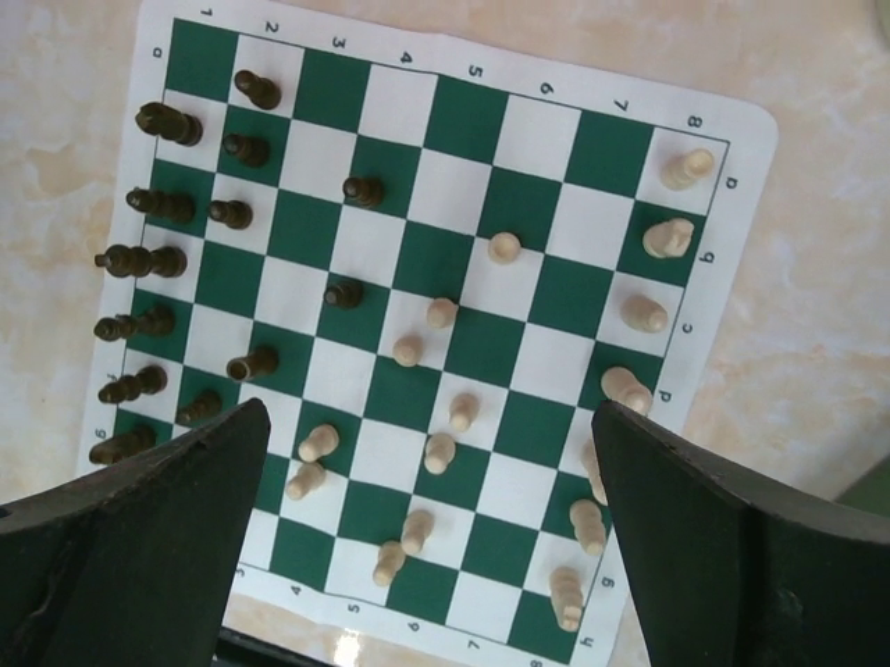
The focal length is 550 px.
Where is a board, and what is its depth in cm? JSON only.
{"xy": [487, 139], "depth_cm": 27.8}
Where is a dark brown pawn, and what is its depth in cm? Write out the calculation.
Position in the image: (260, 91)
Opposite edges: (238, 70), (277, 105)
Size in pixels = √((277 − 238)² + (105 − 70)²) = 52 px
Physical size ≈ 2.5 cm
Distance = focal length × physical size / size in pixels = 550 × 2.5 / 52 = 26.4 cm
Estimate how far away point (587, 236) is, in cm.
27.8
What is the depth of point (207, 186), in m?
0.299
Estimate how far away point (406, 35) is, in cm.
27.6
